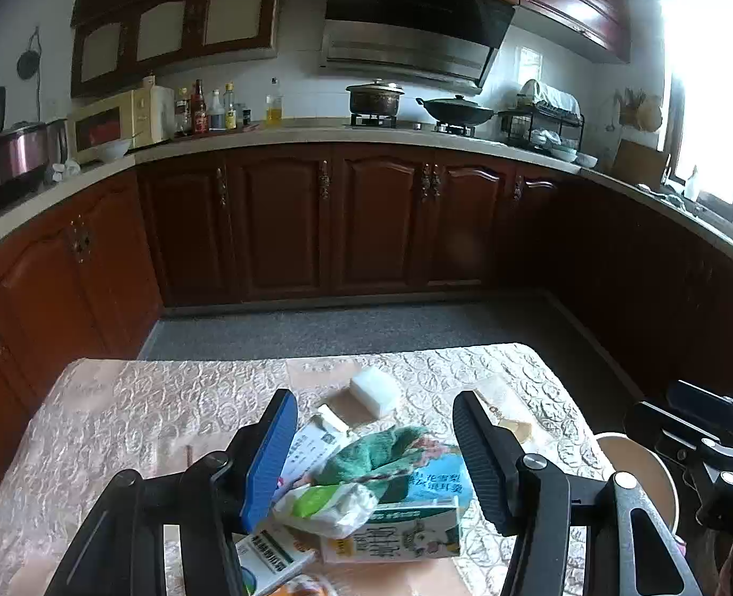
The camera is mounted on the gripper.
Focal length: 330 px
(1) Tell me by how much point (605,93) is farther from the camera than point (286,184). In metres, please. No need to be exact. Leave out the unit.
Solution: 0.3
(2) What depth does the camera see point (308,54) at in metres? No need to be exact. Leave out the unit.
Solution: 1.3
(3) Of point (448,520) and point (543,335), which is a longer way from the camera?
Solution: point (543,335)
(4) What's the distance from my viewpoint to point (137,222) in metres? No need to be exact. Leave out the unit.
Solution: 1.0
(5) Along the viewing direction, how far away is point (206,302) in metres? No need to be exact. Leave out the unit.
Solution: 1.4
(6) What distance is there between point (605,93) and point (137,222) in metres? No need to be exact. Leave out the unit.
Solution: 2.8
